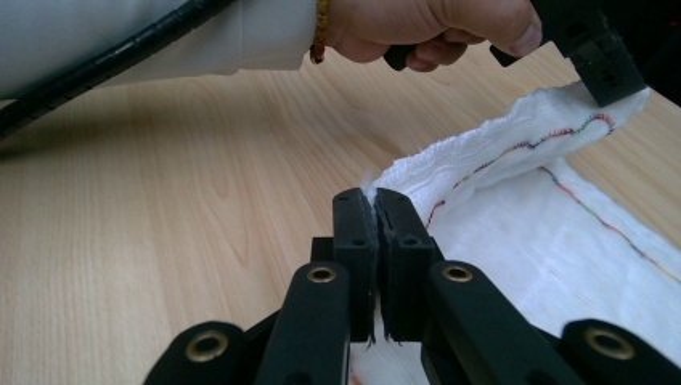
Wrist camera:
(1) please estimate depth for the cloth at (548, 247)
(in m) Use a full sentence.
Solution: Looking through the camera, the cloth at (548, 247) is about 0.230 m away.
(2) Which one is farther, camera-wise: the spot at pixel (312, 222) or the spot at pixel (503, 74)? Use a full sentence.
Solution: Comparing how far the spot at pixel (312, 222) and the spot at pixel (503, 74) are from the camera, the farther is the spot at pixel (503, 74).
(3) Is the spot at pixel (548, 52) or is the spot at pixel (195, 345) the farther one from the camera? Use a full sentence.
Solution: As for the spot at pixel (548, 52) and the spot at pixel (195, 345), the farther away is the spot at pixel (548, 52).
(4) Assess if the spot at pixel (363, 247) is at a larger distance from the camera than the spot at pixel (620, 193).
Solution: nope
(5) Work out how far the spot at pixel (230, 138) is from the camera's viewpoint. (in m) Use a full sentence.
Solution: In camera coordinates, the spot at pixel (230, 138) has a depth of 0.249 m.
